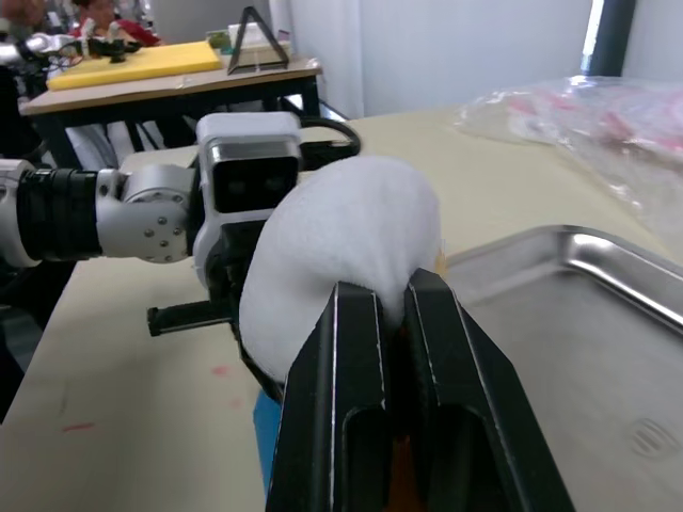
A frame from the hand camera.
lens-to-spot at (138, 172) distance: 26.9 centimetres.
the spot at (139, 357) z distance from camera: 27.2 centimetres.
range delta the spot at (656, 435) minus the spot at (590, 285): -10.1 centimetres.
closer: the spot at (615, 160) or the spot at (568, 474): The spot at (568, 474).
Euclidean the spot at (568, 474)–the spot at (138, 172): 29.1 centimetres.
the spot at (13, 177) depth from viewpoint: 23.8 centimetres.
